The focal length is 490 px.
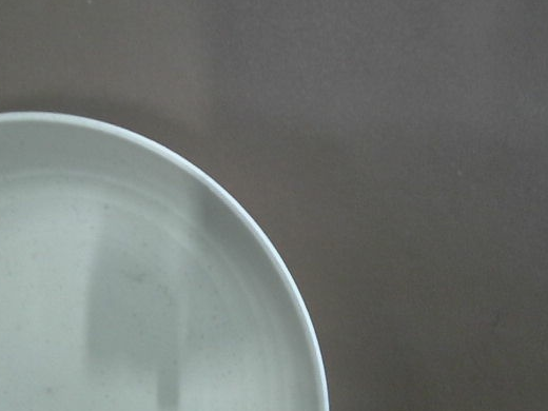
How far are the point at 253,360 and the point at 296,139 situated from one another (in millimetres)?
80

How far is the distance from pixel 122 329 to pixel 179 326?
0.02 meters

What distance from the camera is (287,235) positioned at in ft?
0.60

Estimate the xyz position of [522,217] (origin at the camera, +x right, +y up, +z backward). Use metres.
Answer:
(0.089, -0.004, -0.178)

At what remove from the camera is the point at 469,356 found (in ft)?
0.59

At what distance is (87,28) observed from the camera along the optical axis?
0.19 metres

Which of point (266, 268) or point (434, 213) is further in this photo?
point (434, 213)

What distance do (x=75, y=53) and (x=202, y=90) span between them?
2.09 inches

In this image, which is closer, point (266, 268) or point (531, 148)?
point (266, 268)

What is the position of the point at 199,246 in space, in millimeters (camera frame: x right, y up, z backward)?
(-26, -14, -167)

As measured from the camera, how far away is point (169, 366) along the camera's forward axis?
6.70 inches

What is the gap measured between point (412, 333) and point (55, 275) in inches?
5.14

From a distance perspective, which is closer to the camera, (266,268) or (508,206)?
(266,268)

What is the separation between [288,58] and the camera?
0.599ft

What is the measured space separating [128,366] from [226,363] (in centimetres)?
3.5

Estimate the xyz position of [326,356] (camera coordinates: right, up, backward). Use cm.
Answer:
(1.9, -5.6, -18.2)

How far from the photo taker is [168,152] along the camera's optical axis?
160mm

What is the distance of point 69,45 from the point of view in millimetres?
187

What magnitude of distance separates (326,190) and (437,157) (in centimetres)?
4.2

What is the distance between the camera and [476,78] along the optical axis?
0.587 feet

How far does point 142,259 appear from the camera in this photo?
0.17 meters
